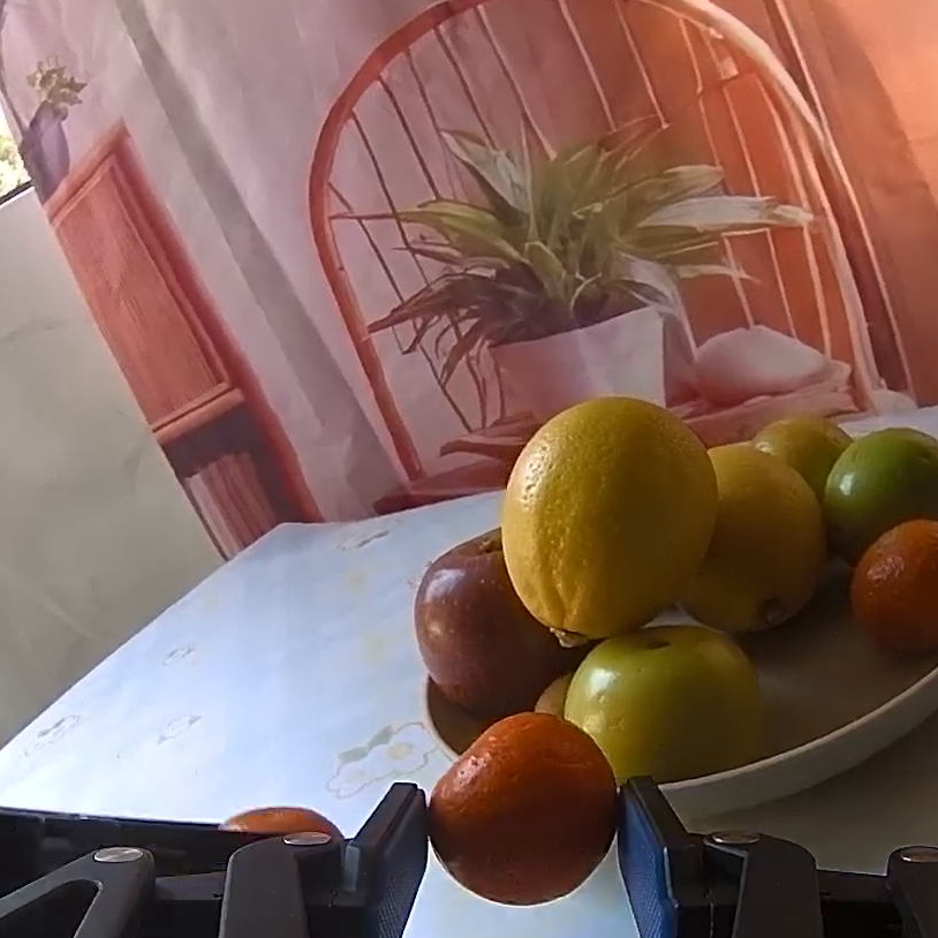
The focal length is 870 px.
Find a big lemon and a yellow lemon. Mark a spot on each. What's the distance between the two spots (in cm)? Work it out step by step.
Big lemon: at (609, 502), depth ≈ 20.5 cm
Yellow lemon: at (763, 565), depth ≈ 24.0 cm
Offset in the image plane ≈ 5.0 cm
Depth offset = 24.0 − 20.5 = 3.5 cm
Total distance = √(offset in the image plane² + depth offset²) = √(5.0² + 3.5²) = 6.1 cm
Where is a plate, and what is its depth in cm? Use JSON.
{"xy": [839, 700], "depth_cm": 22.4}
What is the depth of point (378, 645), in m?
0.400
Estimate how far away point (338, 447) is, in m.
0.770
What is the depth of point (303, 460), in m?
0.794
